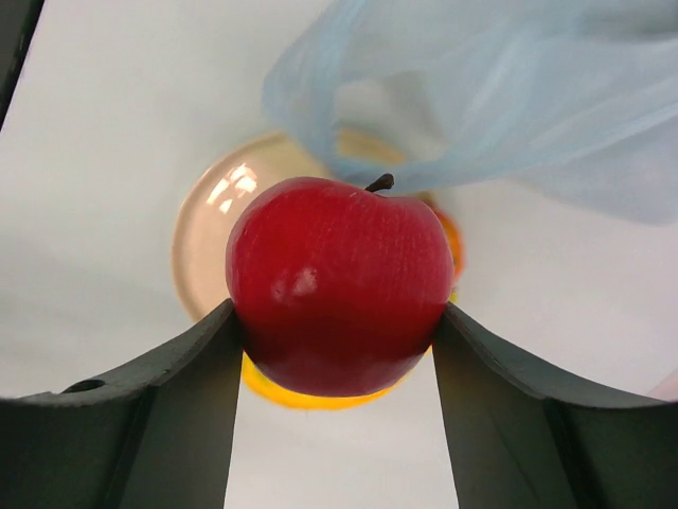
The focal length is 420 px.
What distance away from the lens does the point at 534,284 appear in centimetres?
38.5

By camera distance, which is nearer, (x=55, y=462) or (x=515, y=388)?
(x=55, y=462)

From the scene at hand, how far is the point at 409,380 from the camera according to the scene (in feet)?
1.373

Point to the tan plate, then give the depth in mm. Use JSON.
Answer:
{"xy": [207, 239], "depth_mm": 304}

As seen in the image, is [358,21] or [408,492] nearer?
[358,21]

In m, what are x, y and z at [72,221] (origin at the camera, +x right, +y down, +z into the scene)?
(-0.185, -0.023, 0.287)

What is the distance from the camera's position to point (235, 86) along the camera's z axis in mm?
263

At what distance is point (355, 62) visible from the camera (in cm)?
26.7

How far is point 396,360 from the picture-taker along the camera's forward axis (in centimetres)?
12.6

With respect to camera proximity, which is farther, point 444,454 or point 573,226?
point 444,454

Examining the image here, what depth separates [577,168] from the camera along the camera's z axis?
331 mm

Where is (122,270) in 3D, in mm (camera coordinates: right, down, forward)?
(-162, 12, 311)

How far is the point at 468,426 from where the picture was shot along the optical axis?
0.327 ft

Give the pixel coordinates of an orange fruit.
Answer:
[452,242]

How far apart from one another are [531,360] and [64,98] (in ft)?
0.946

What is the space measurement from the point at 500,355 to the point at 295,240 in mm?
59

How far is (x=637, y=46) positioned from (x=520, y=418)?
33.1cm

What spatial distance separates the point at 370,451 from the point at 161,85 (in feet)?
1.368

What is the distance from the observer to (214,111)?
268mm

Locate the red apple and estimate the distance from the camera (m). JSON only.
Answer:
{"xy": [339, 280], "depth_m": 0.113}
